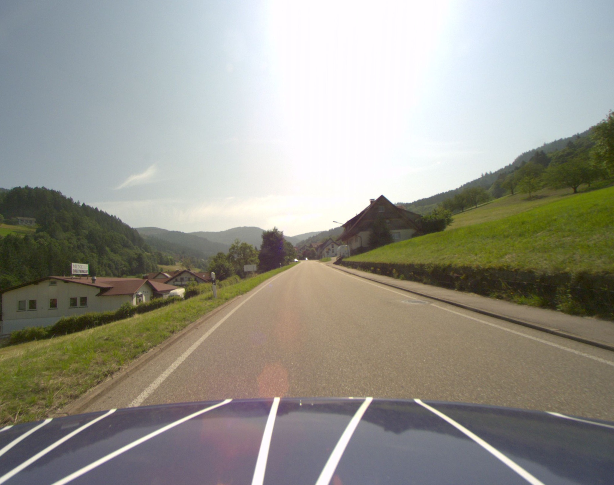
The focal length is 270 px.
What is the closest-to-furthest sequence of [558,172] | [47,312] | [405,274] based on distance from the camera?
1. [405,274]
2. [47,312]
3. [558,172]

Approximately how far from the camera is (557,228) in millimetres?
9490

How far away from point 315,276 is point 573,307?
1752 centimetres

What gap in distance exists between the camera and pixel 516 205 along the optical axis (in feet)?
271

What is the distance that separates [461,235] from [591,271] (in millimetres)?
9447

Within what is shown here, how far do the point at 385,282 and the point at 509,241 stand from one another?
647 centimetres

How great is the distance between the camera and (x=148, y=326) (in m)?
6.04

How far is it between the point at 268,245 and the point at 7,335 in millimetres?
47974

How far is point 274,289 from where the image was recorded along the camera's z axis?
48.6ft

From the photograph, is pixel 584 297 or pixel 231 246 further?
pixel 231 246

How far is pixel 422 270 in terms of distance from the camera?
1406 centimetres

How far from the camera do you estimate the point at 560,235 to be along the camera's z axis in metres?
9.19

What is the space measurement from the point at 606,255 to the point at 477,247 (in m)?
5.20

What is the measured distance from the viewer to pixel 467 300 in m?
9.24

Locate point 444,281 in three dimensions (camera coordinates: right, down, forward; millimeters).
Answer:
(5572, 1630, 11819)

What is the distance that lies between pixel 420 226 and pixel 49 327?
2299 inches

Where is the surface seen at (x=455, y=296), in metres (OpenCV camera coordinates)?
(5.14, 1.94, 10.16)

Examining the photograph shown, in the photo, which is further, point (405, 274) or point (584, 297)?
point (405, 274)

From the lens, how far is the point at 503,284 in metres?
8.71

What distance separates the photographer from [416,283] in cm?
1418

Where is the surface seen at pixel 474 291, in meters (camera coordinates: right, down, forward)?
(5.62, 1.71, 9.88)

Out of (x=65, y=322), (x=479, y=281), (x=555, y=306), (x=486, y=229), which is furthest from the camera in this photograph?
(x=65, y=322)
